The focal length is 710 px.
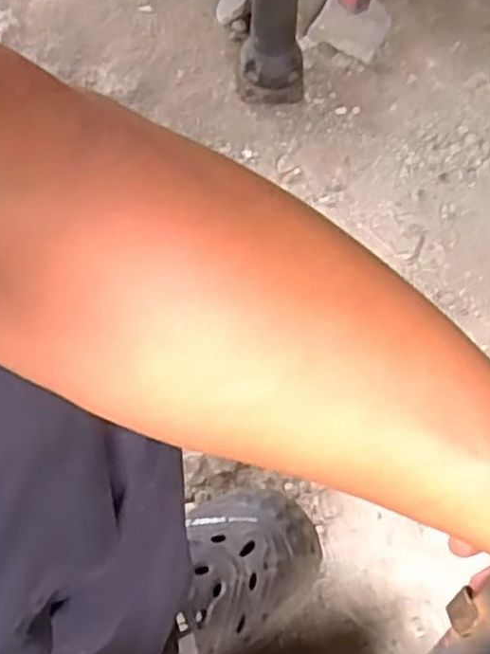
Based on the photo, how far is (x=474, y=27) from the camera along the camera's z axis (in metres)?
0.96

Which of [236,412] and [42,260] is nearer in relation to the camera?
[42,260]

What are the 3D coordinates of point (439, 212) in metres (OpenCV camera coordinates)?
(0.229, -0.135, 0.819)

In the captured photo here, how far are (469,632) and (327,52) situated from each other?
828 millimetres

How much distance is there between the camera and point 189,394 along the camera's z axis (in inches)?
6.93

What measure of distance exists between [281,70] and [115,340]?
2.601ft

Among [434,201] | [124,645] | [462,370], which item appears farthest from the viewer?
[434,201]

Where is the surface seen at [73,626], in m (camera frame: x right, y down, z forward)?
(-0.077, 0.136, 0.329)

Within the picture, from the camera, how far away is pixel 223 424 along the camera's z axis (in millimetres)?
186

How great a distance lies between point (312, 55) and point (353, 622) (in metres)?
0.73

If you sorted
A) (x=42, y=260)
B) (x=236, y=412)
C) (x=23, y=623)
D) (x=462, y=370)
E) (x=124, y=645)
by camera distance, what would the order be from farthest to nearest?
1. (x=124, y=645)
2. (x=23, y=623)
3. (x=462, y=370)
4. (x=236, y=412)
5. (x=42, y=260)

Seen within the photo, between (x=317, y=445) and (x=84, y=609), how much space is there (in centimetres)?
18.6

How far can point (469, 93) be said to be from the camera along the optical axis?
90.6cm

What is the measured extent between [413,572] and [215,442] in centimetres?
50.1

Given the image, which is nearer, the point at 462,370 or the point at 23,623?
the point at 462,370

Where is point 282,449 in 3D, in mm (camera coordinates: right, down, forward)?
(11, 34, 195)

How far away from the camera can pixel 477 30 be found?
3.140 feet

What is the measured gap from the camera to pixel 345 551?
641 millimetres

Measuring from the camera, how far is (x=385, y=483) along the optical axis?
204 millimetres

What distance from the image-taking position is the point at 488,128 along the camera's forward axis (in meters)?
0.88

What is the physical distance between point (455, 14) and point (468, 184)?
0.997ft

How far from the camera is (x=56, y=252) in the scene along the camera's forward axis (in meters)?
0.16

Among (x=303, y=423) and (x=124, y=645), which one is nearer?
(x=303, y=423)
